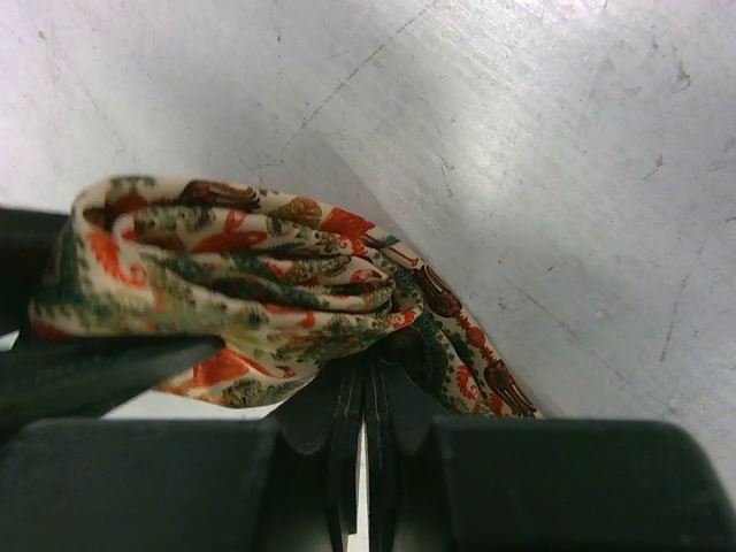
**Need the closer of point x=105, y=162 and point x=25, y=274 to the camera.**
Point x=25, y=274.

**In terms of depth, which comes first from the camera: point x=311, y=271 or point x=58, y=58?**
Point x=311, y=271.

**how far away is point x=63, y=331 from the camera in this shot**
About 0.072 m.

**nearer the camera? point x=198, y=85 or point x=615, y=89**
Point x=615, y=89.

**Point x=615, y=89 and point x=25, y=274: distance?**
About 0.117 m.

